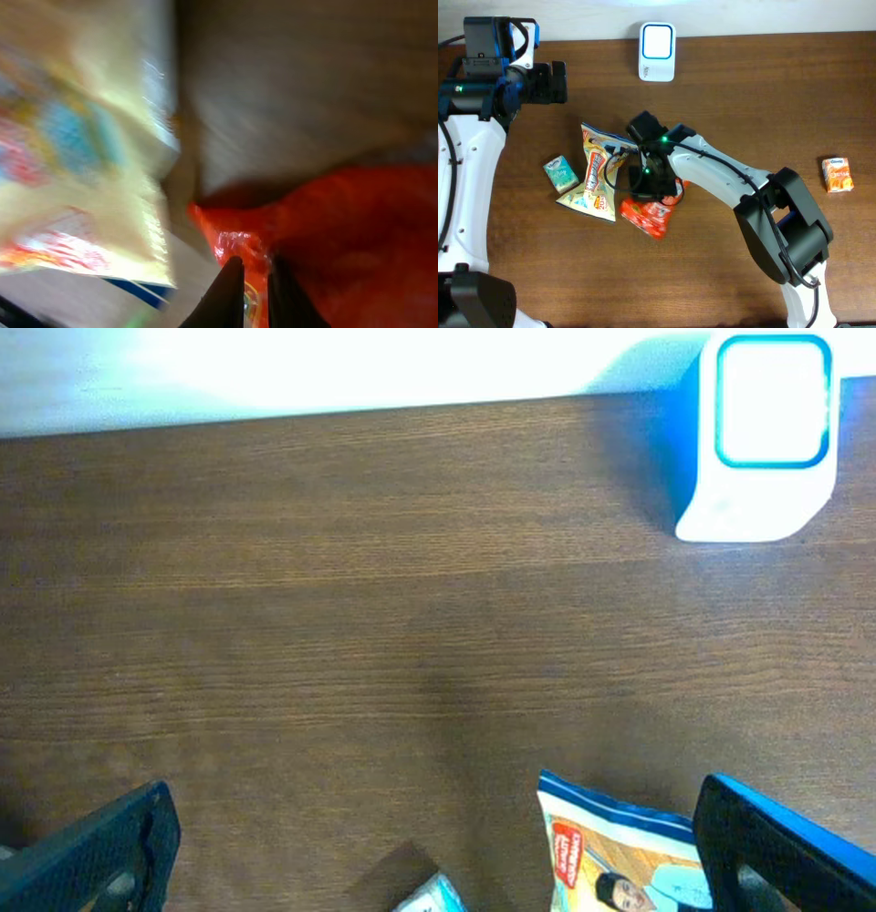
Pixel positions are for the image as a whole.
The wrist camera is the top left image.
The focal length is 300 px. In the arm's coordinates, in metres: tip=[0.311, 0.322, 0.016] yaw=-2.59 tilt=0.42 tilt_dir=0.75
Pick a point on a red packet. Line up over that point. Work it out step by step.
Red packet: pixel (395, 246)
Spot straight below the gripper: (267, 250)
Error right in the image ≈ 0.039 m
Error up in the image ≈ 0.015 m
Image right, in the arm's axes = (cos(yaw), sin(yaw)) = (cos(-2.59), sin(-2.59)) = (-0.852, -0.524)
Image up, in the arm's axes = (-sin(yaw), cos(yaw)) = (0.524, -0.852)
Move = error right * image right + error up * image up = 0.039 * (-0.852, -0.524) + 0.015 * (0.524, -0.852) = (-0.025, -0.033) m
Target = tip + move = (0.311, 0.322) + (-0.025, -0.033) = (0.286, 0.289) m
Distance to move = sqrt((-0.025)^2 + (-0.033)^2) = 0.041 m
Lined up to begin with (within 0.02 m)? 0.041 >= 0.02, so no
